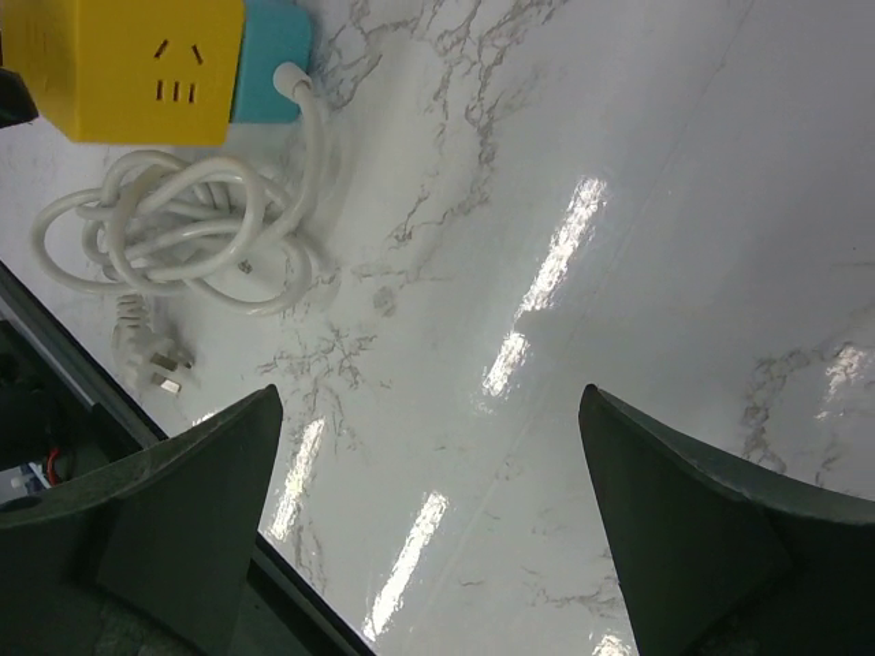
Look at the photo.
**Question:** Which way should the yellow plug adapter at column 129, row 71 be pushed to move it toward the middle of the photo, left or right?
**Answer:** right

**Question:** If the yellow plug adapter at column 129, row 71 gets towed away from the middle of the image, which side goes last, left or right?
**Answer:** right

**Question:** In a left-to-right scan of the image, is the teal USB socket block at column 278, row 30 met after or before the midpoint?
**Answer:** before

